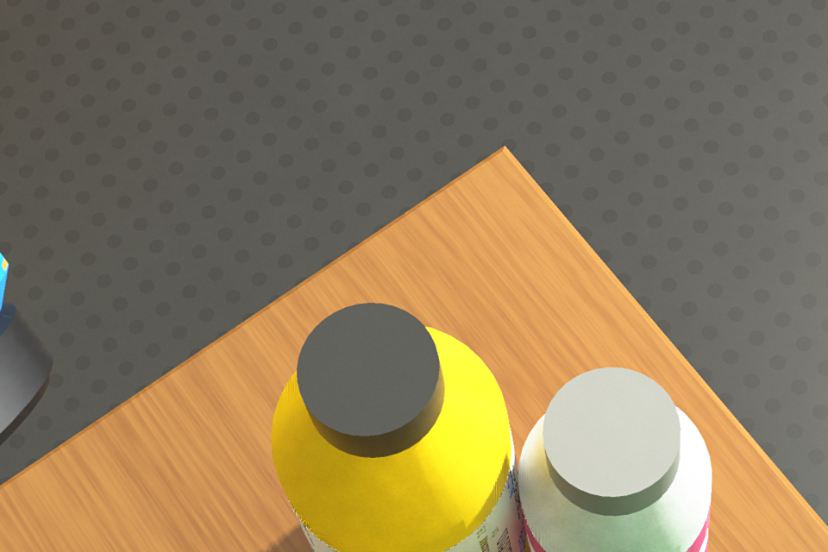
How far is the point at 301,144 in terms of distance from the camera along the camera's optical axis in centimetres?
142.0

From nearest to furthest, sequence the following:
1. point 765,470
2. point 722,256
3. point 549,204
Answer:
point 765,470 → point 549,204 → point 722,256

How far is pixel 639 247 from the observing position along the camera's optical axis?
1361mm

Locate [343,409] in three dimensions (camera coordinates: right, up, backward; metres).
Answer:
(-0.014, -0.027, -0.430)

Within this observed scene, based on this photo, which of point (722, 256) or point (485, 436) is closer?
point (485, 436)

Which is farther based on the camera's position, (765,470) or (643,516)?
(765,470)

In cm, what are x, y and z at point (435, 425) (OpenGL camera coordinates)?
(0.5, -3.2, -44.4)

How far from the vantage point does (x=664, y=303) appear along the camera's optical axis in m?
1.34

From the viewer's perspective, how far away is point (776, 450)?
1.29 m

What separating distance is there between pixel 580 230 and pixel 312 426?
934mm

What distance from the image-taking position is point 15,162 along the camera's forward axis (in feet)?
4.72

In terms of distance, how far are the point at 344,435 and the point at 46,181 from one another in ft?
3.39

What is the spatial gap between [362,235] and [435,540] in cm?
93.2

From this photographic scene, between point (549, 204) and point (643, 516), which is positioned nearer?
point (643, 516)

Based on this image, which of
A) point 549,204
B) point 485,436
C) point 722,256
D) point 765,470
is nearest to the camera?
point 485,436

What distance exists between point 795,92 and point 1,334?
43.51 inches

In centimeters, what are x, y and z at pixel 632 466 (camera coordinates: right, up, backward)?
(4.7, -4.1, -44.9)

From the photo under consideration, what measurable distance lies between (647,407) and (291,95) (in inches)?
39.53

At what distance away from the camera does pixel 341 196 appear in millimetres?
1400

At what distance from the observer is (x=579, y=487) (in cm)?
44.8

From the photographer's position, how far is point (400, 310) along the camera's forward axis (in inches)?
17.26

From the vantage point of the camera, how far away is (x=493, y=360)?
564 millimetres

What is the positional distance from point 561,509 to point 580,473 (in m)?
0.02
